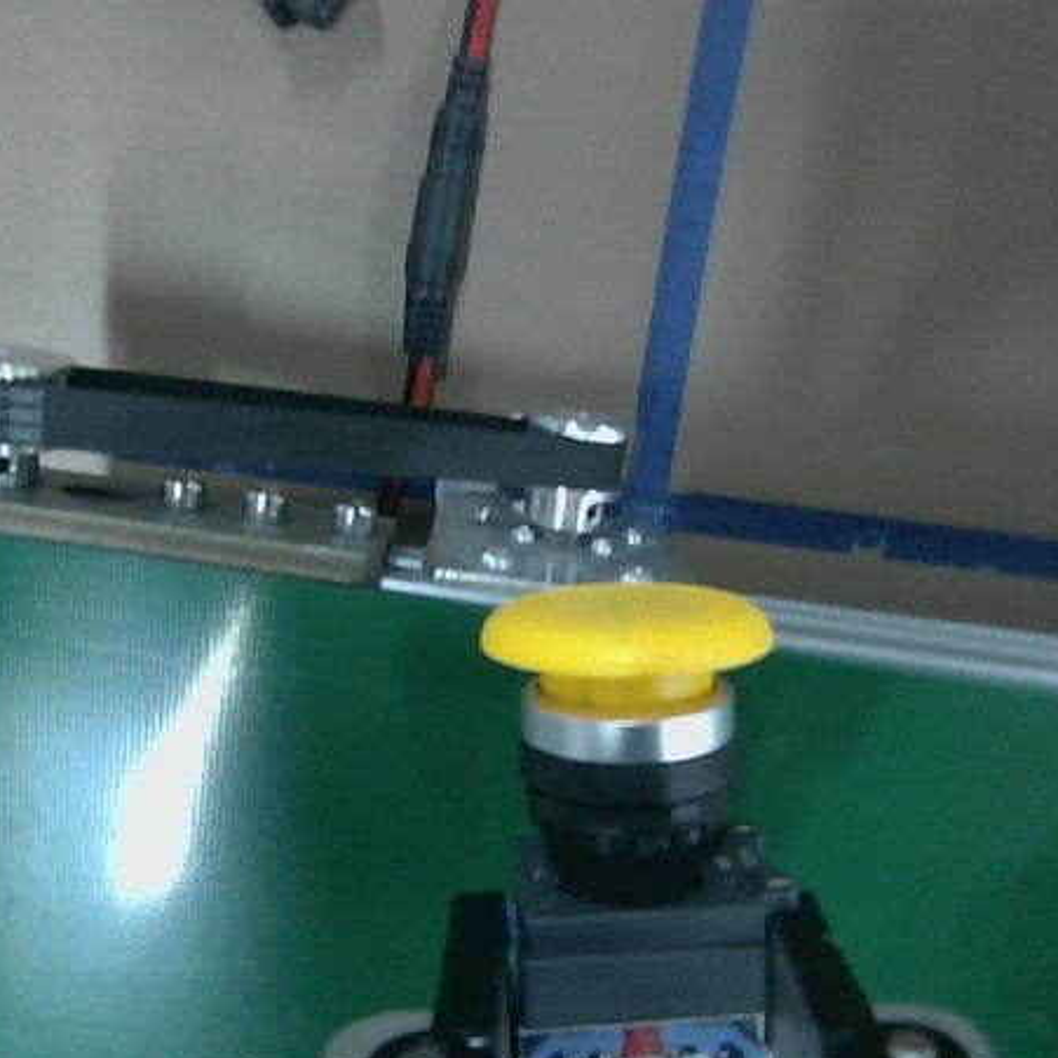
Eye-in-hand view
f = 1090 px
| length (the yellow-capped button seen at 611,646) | 1.6in. |
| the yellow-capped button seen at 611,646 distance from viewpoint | 5.8in. |
